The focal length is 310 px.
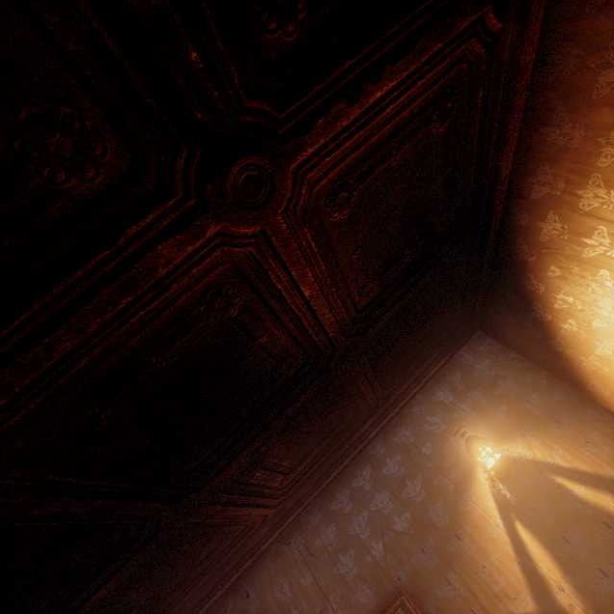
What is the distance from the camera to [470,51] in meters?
1.79

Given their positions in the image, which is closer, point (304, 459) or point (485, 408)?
point (304, 459)

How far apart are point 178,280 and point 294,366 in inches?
50.3

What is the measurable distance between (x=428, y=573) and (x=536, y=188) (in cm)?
405

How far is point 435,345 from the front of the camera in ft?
14.5

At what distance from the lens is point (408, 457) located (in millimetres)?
4074

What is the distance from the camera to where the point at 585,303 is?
9.40 ft

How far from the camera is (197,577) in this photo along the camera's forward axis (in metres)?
3.61

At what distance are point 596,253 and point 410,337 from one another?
70.7 inches

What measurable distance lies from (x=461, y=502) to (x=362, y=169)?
12.9 ft

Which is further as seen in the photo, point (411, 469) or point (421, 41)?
point (411, 469)

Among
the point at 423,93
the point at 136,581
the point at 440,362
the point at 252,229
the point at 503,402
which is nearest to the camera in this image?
the point at 252,229

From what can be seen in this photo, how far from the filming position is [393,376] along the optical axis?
402 cm

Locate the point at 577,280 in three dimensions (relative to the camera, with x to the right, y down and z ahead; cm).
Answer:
(243, -24, 276)

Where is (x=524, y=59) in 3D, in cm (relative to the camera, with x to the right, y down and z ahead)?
(132, -150, 187)

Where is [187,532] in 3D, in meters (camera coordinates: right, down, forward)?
(-1.10, 2.08, 2.85)

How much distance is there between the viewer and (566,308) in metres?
3.08

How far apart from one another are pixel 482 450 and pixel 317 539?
2.33m

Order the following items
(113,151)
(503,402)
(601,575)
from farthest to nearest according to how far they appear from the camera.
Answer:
(503,402)
(601,575)
(113,151)

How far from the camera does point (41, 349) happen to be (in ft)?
4.09

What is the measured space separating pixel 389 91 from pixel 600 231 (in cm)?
200

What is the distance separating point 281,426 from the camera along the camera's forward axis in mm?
2859

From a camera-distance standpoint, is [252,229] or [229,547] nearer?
[252,229]
